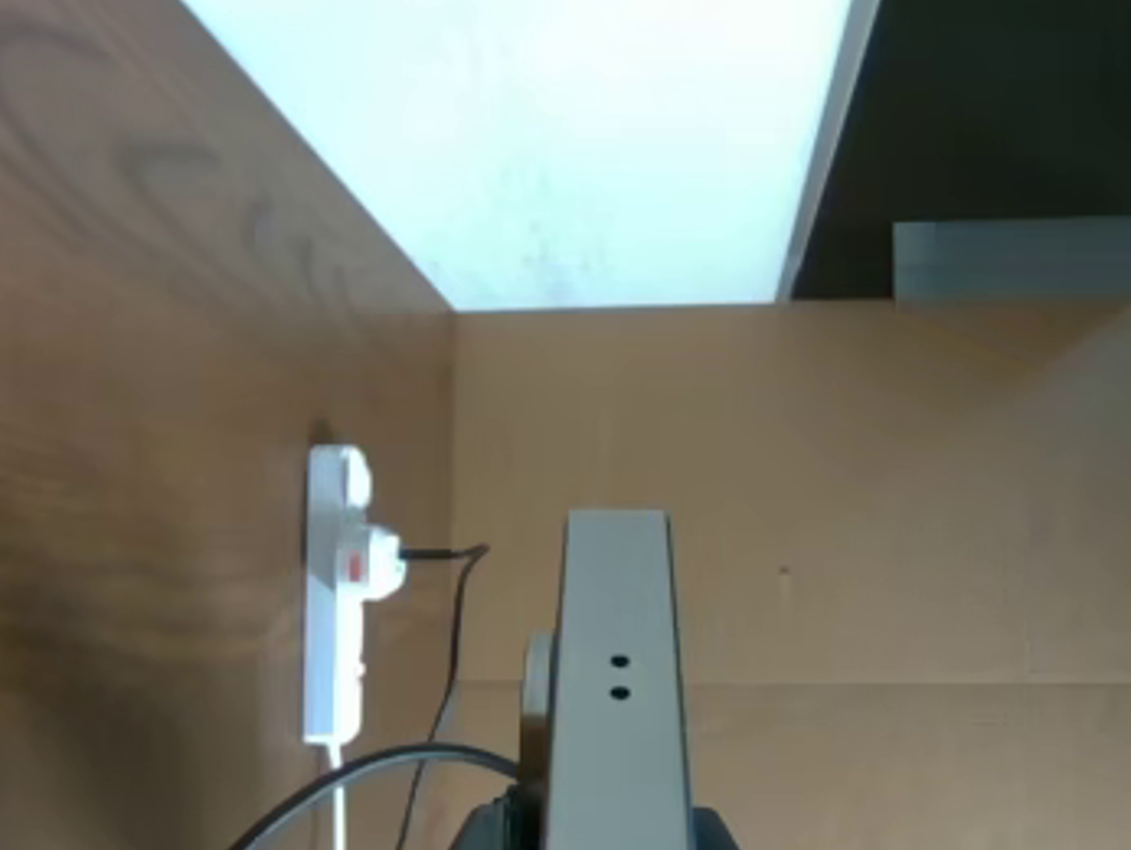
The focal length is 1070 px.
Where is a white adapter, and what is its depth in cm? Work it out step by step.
Position in the image: (348, 547)
Edge pixels: (354, 449), (354, 737)
Size in the image = 737 − 449 = 288 px
Actual size ≈ 20.5 cm
Depth = focal length × actual size / size in the image = 1070 × 20.5 / 288 = 76.2 cm
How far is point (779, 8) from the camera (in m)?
0.571
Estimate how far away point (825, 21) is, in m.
0.586
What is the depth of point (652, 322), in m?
1.185
